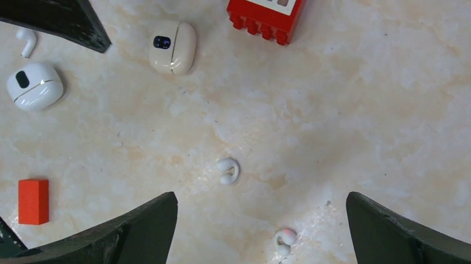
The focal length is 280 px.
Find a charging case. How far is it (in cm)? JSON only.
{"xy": [34, 83], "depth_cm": 29.4}
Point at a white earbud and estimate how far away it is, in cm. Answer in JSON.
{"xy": [227, 165], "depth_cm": 30.1}
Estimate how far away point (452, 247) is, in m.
0.079
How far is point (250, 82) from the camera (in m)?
0.299
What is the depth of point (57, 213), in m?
0.326
